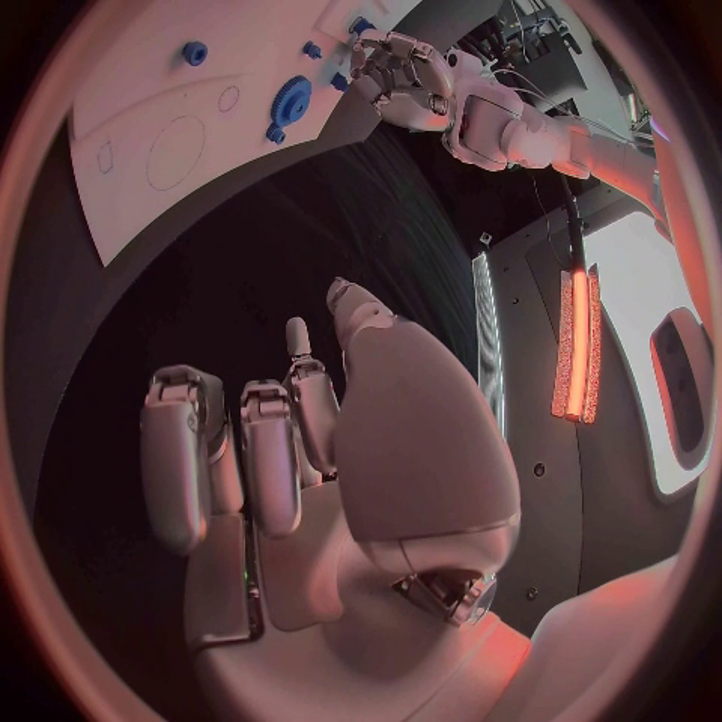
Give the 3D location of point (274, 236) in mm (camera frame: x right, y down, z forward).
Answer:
(-277, -342, 622)

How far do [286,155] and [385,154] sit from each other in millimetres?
1805

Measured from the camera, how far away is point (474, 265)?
2964mm

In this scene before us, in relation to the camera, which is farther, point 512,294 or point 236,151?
point 512,294

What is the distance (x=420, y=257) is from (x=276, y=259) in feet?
3.852

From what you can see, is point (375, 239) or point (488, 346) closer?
point (375, 239)

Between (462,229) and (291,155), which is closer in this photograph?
(291,155)

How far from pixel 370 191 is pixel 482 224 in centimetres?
278.7

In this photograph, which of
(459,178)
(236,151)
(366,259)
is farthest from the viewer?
(459,178)

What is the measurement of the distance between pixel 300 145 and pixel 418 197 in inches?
78.33

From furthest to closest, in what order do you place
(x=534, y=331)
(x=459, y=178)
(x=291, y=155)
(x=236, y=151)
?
(x=459, y=178)
(x=534, y=331)
(x=291, y=155)
(x=236, y=151)

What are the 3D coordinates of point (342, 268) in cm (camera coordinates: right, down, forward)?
(-5.3, -31.2, 82.5)

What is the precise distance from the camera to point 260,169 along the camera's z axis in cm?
27.3

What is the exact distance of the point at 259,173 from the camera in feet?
0.918

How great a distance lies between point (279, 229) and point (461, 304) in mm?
1893

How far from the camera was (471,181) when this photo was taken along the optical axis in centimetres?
234.5

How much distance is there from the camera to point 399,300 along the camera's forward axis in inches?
42.76

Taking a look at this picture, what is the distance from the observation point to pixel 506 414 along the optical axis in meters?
1.488

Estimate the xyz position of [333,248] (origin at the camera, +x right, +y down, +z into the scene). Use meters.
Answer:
(-0.091, -0.379, 0.811)

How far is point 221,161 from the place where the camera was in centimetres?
17.0

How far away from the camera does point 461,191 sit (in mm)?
2519

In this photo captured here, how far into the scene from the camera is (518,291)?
6.701 ft

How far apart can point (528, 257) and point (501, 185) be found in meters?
1.020
